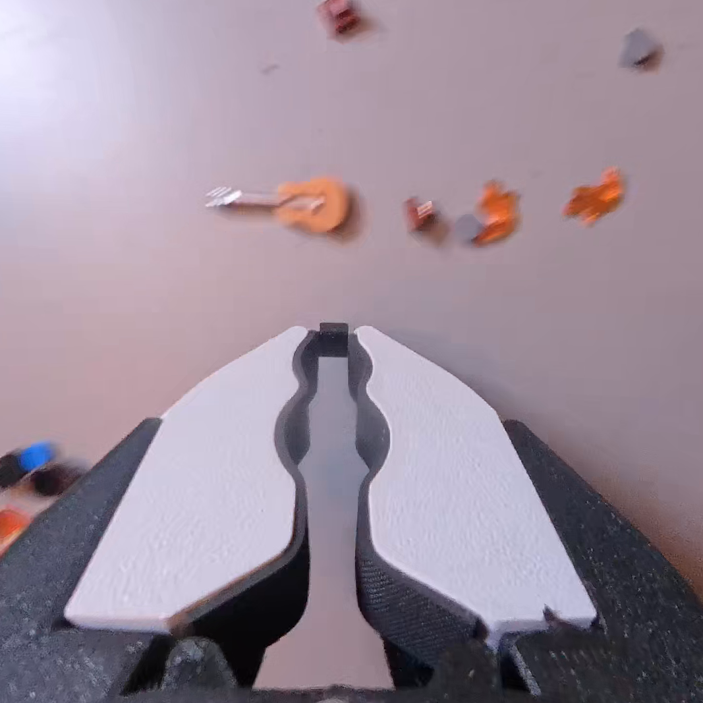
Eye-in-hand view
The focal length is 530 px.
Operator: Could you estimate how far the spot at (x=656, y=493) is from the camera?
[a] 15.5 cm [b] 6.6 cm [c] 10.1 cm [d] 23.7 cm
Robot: a
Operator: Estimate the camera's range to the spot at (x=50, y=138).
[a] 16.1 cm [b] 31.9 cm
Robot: a
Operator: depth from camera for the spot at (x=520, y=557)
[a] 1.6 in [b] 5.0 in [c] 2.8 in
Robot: c
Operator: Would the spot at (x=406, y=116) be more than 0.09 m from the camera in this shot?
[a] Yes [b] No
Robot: a
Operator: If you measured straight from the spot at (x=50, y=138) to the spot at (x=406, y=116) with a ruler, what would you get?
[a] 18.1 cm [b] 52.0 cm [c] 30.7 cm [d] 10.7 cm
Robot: d
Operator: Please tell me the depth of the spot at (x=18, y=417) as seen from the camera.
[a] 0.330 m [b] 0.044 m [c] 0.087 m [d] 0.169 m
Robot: d
